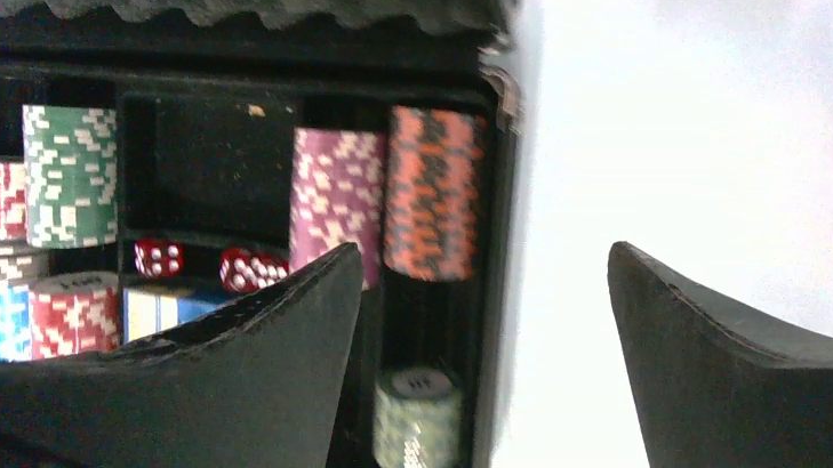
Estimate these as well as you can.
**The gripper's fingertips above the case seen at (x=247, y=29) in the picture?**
no

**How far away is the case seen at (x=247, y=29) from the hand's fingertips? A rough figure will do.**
14 cm

